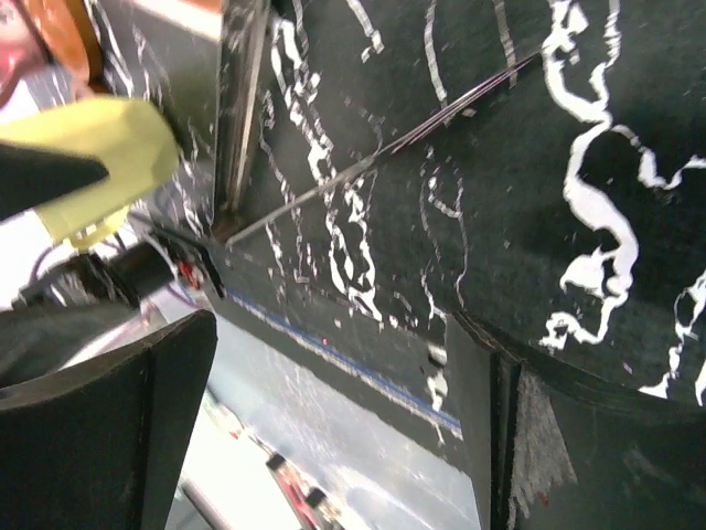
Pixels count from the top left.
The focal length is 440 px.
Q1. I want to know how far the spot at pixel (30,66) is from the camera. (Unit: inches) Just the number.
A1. 16.8

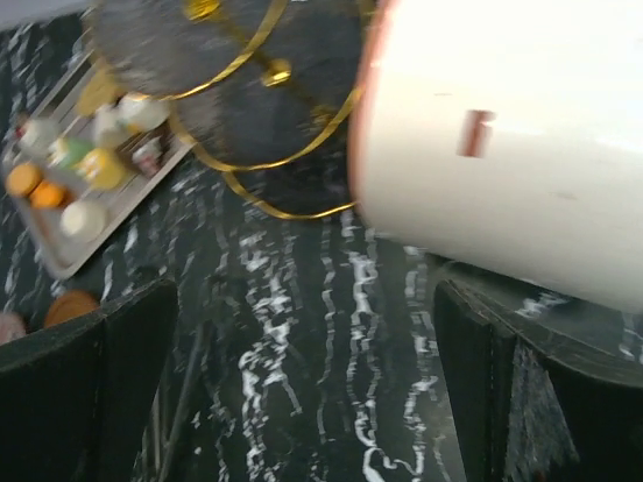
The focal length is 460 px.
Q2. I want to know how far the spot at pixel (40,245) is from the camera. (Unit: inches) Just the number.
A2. 25.9

